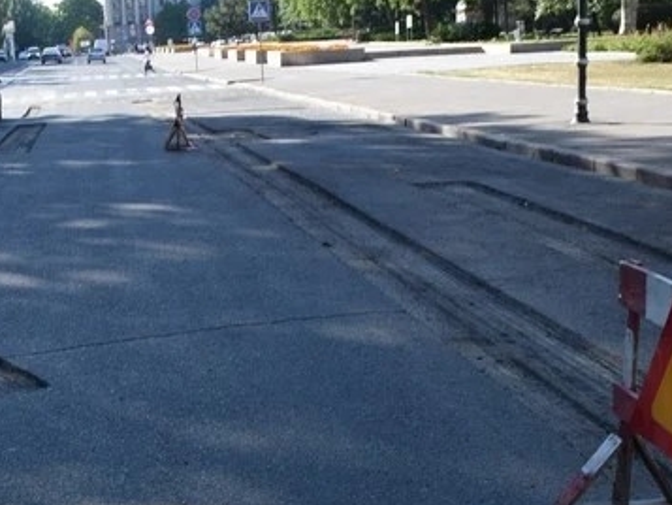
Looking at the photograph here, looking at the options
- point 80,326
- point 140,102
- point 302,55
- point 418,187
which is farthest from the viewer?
point 302,55

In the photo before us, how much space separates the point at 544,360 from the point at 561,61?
146 ft

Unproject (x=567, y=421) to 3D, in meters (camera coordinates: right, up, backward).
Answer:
(1.10, -0.81, -6.22)

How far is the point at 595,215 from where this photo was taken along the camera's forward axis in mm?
12679

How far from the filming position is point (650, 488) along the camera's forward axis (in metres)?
5.36

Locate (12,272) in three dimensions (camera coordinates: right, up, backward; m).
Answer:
(-2.66, -0.16, -10.22)

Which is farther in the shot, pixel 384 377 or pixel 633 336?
pixel 384 377

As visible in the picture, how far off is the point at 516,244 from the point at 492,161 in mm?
6816

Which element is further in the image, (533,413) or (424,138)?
(424,138)

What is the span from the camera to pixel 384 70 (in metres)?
52.6

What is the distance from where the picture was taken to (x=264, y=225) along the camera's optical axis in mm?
12532

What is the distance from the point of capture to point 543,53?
6060 centimetres

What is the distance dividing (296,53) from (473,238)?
56.5 m

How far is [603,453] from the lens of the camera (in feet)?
16.3

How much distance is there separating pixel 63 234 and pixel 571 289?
5165 mm

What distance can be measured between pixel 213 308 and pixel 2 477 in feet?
11.5

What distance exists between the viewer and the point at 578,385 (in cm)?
685

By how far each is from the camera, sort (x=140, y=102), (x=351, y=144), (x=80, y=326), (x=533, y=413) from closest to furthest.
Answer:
1. (x=533, y=413)
2. (x=80, y=326)
3. (x=351, y=144)
4. (x=140, y=102)

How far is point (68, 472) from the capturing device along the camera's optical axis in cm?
543

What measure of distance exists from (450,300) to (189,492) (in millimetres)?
4086

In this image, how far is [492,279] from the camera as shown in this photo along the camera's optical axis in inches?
382

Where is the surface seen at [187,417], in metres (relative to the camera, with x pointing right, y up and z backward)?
(-0.74, -0.82, -6.24)

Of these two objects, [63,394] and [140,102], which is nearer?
[63,394]
